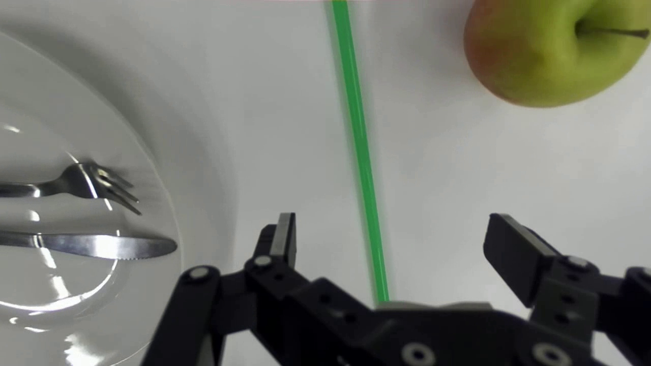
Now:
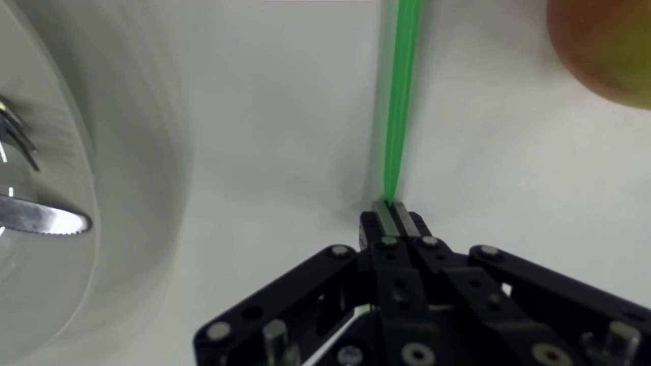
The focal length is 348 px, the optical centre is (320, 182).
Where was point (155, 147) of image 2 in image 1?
[210, 184]
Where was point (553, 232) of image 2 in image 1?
[502, 196]
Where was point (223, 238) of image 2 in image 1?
hidden
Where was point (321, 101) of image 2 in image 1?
[320, 133]
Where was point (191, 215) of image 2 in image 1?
[240, 227]
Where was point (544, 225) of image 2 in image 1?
[495, 192]
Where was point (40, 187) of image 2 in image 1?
[137, 226]
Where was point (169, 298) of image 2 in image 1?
hidden
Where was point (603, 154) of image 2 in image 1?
[523, 136]
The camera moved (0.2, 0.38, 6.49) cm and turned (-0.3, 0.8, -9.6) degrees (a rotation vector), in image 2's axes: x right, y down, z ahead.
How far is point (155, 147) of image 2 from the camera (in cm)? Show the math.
Same point in image 1: (210, 184)
Lens distortion: small
With the camera's turn undone = (210, 184) rotated by (0.3, -0.8, 9.6) degrees = (206, 163)
Shift in x = 206 - 155 = 51 px
Pixels from centre = 206 - 320 = -114 px
Depth = (focal length * move right - pixels from centre * move ahead) / shift = (348 * 0.2 - (-114) * 6.49) / 51 = (69.6 - (-739.86)) / 51 = 809.46 / 51 = 15.9 cm
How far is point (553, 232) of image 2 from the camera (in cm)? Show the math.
Same point in image 1: (502, 196)
Lens distortion: small
With the camera's turn undone = (502, 196) rotated by (0.3, -0.8, 9.6) degrees = (491, 224)
Shift in x = 491 - 553 = -62 px
Pixels from centre = 491 - 320 = 171 px
Depth = (focal length * move right - pixels from centre * move ahead) / shift = (348 * 0.2 - 171 * 6.49) / (-62) = (69.6 - 1109.79) / (-62) = -1040.19 / (-62) = 16.8 cm
